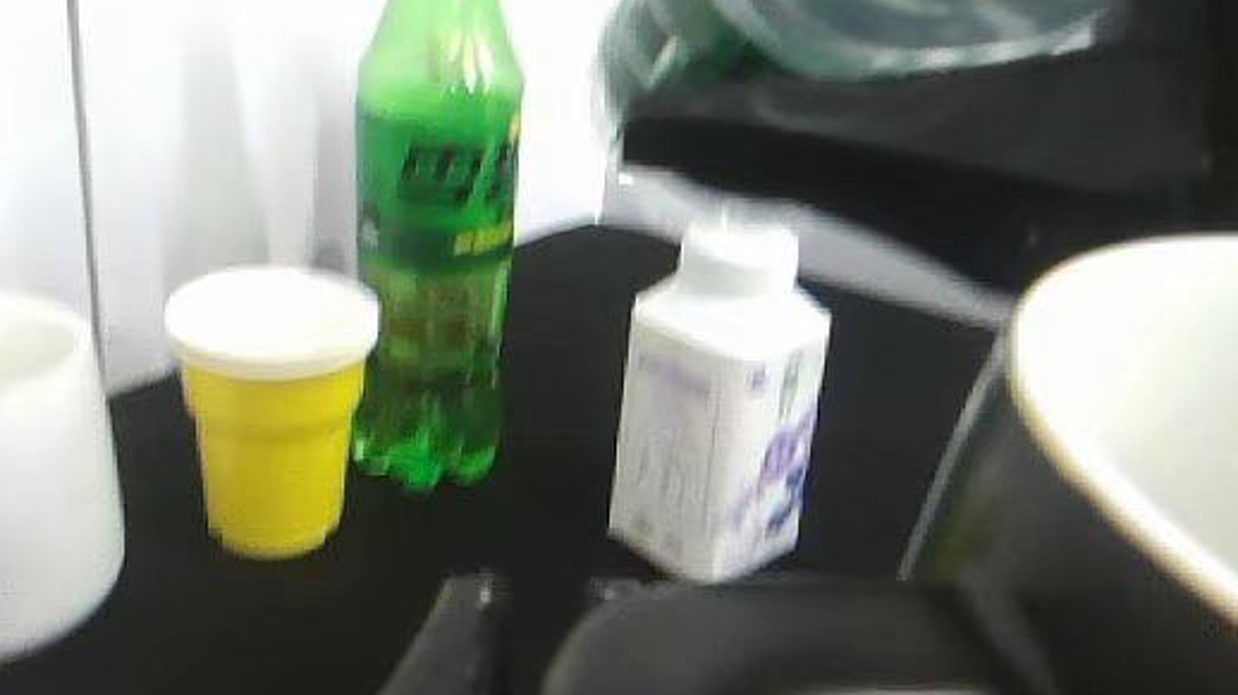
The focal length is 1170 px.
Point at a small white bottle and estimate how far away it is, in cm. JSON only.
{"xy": [720, 414], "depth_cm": 38.8}
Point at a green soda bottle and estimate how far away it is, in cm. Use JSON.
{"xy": [438, 173], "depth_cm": 40.6}
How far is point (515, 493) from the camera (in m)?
0.464
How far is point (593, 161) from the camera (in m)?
0.785
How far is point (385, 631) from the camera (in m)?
0.382
